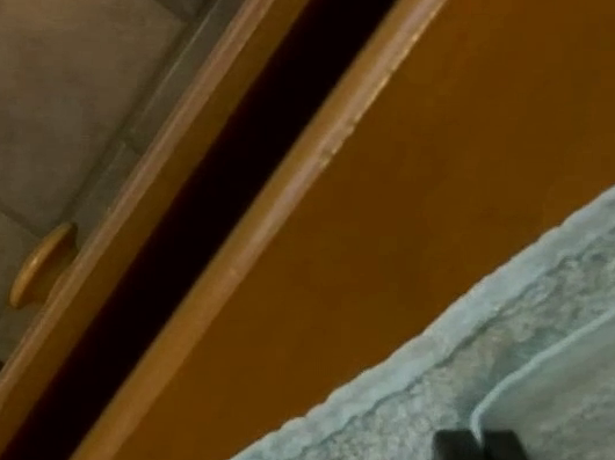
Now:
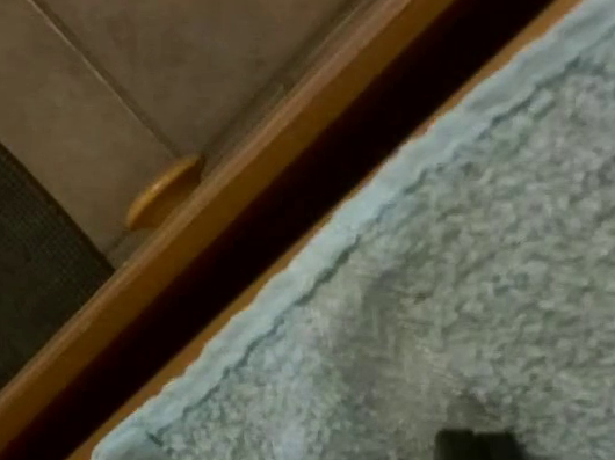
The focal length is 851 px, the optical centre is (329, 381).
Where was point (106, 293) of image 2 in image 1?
[10, 372]
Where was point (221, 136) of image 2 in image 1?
[73, 203]
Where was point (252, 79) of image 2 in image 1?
[93, 142]
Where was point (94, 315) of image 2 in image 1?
[3, 396]
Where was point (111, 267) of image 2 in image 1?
out of view
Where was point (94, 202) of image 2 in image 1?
out of view
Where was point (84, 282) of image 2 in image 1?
out of view
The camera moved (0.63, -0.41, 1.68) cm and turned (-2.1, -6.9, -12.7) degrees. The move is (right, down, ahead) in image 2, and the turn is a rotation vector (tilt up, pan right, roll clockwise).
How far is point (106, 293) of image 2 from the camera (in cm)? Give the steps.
Same point in image 1: (10, 372)
Lens distortion: small
Without the rotation = (10, 372) rotated by (2.1, 6.9, 12.7) degrees = (134, 285)
Parallax in x = 134 - 106 = 28 px
Pixels from centre = 134 - 329 = -195 px
Depth = (focal length * move right - pixels from centre * move ahead) / parallax = (851 * 0.63 - (-195) * 1.68) / 28 = (536.13 - (-327.6)) / 28 = 863.73 / 28 = 30.8 cm
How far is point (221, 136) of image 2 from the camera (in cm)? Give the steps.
Same point in image 1: (73, 203)
Lens distortion: small
Without the rotation = (73, 203) rotated by (2.1, 6.9, 12.7) degrees = (226, 135)
Parallax in x = 226 - 221 = 5 px, too small to triangulate
Estimated depth ≈ 106.4 cm
